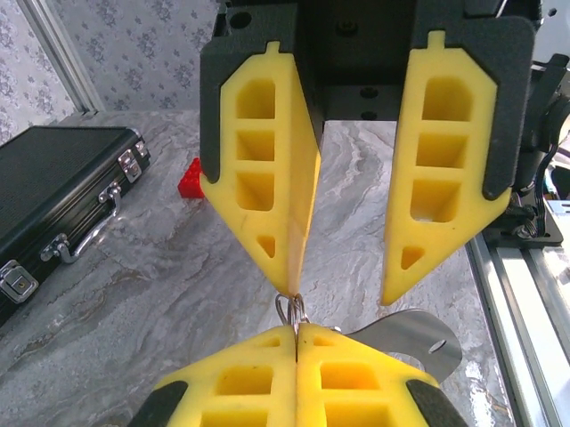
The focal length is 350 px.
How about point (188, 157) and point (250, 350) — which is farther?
point (188, 157)

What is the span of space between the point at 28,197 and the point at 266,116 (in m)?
0.403

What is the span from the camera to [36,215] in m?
0.362

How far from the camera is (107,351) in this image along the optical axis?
31.2 cm

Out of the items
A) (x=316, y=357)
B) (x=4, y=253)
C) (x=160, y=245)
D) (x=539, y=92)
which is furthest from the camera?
(x=160, y=245)

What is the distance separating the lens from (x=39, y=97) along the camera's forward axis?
688mm

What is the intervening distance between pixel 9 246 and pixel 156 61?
511 millimetres

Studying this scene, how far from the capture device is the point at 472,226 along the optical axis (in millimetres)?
80

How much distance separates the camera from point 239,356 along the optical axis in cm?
7.3

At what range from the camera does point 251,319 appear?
1.051ft

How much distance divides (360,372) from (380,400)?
13mm

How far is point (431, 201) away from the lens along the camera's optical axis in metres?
0.089

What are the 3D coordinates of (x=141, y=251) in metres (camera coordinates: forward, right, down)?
(0.402, -0.171, 0.043)

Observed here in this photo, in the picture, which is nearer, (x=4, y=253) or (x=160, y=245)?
(x=4, y=253)

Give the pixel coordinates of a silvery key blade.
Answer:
(408,334)

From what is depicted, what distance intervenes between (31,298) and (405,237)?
0.422m

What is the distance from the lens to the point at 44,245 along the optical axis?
36.5 centimetres

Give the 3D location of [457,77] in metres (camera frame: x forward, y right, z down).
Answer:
(0.079, 0.038, -0.031)
